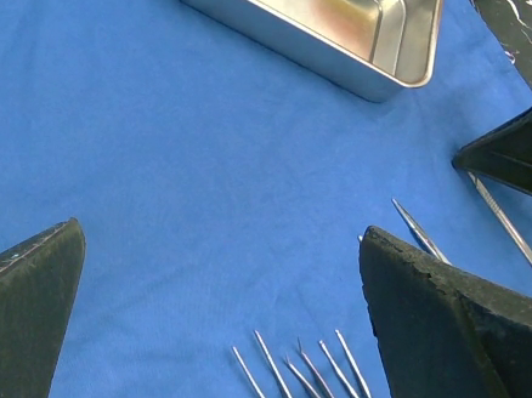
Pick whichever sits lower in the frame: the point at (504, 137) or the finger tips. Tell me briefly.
The finger tips are lower in the frame.
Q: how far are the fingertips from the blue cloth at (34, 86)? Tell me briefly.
Approximately 225 millimeters.
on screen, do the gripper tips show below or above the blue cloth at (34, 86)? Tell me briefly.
The gripper tips appear below the blue cloth at (34, 86) in the photo.
